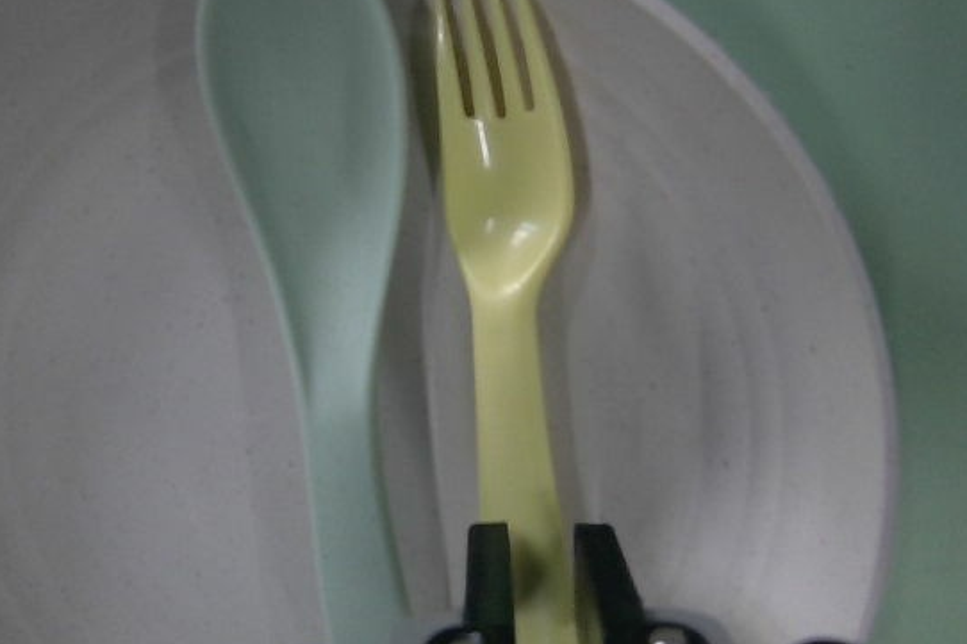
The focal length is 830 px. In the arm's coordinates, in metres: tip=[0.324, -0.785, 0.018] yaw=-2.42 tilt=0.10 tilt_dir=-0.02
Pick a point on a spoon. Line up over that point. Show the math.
Spoon: pixel (298, 49)
Spot straight below the gripper: (540, 577)
Offset right in the image ≈ -0.043 m
Offset up in the image ≈ 0.102 m
Image right, in the arm's axes = (cos(yaw), sin(yaw)) = (cos(-2.42), sin(-2.42)) = (-0.751, -0.661)
Image up, in the arm's axes = (-sin(yaw), cos(yaw)) = (0.661, -0.751)
Move = offset right × image right + offset up × image up = -0.043 × (-0.751, -0.661) + 0.102 × (0.661, -0.751) = (0.100, -0.048) m
Goal = tip + move = (0.324, -0.785) + (0.100, -0.048) = (0.424, -0.833) m
Length of the move = √(0.100² + (-0.048)²) = 0.111 m
Lined up already (within 0.02 m)? 0.111 ≥ 0.02, so no
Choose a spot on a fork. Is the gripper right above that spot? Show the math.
Fork: pixel (507, 177)
Spot straight below the gripper: (540, 577)
Offset right in the image ≈ -0.004 m
Offset up in the image ≈ 0.077 m
Image right, in the arm's axes = (cos(yaw), sin(yaw)) = (cos(-2.42), sin(-2.42)) = (-0.751, -0.661)
Image up, in the arm's axes = (-sin(yaw), cos(yaw)) = (0.661, -0.751)
Move = offset right × image right + offset up × image up = -0.004 × (-0.751, -0.661) + 0.077 × (0.661, -0.751) = (0.054, -0.055) m
Goal = tip + move = (0.324, -0.785) + (0.054, -0.055) = (0.378, -0.840) m
Length of the move = √(0.054² + (-0.055)²) = 0.077 m
Lined up (within 0.02 m)? 0.077 ≥ 0.02, so no
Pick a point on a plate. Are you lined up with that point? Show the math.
Plate: pixel (107, 503)
Spot straight below the gripper: (540, 577)
Offset right in the image ≈ -0.091 m
Offset up in the image ≈ 0.012 m
Image right, in the arm's axes = (cos(yaw), sin(yaw)) = (cos(-2.42), sin(-2.42)) = (-0.751, -0.661)
Image up, in the arm's axes = (-sin(yaw), cos(yaw)) = (0.661, -0.751)
Move = offset right × image right + offset up × image up = -0.091 × (-0.751, -0.661) + 0.012 × (0.661, -0.751) = (0.076, 0.051) m
Goal = tip + move = (0.324, -0.785) + (0.076, 0.051) = (0.400, -0.734) m
Length of the move = √(0.076² + 0.051²) = 0.092 m
Lined up (within 0.02 m)? 0.092 ≥ 0.02, so no
